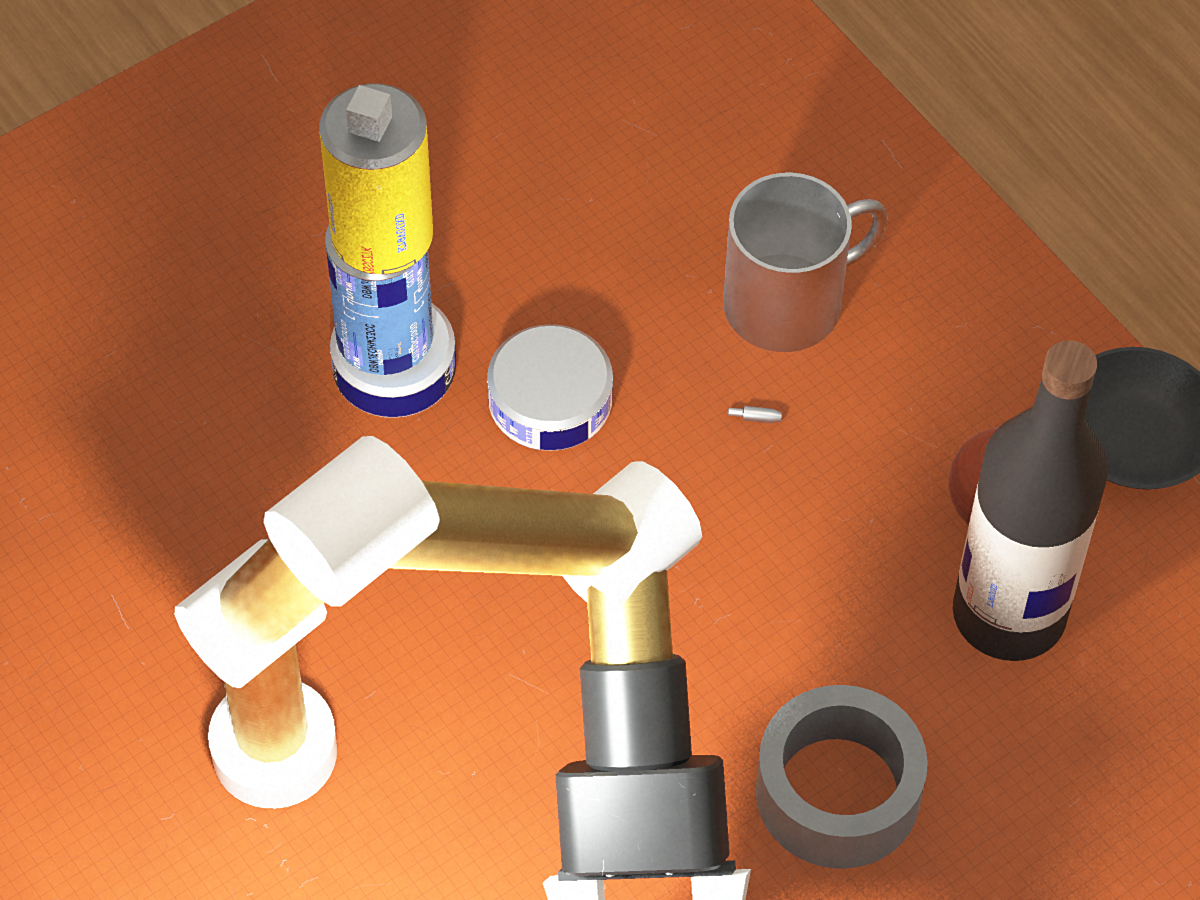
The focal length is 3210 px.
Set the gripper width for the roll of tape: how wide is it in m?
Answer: Width-wise, the roll of tape comes in at 0.10 meters.
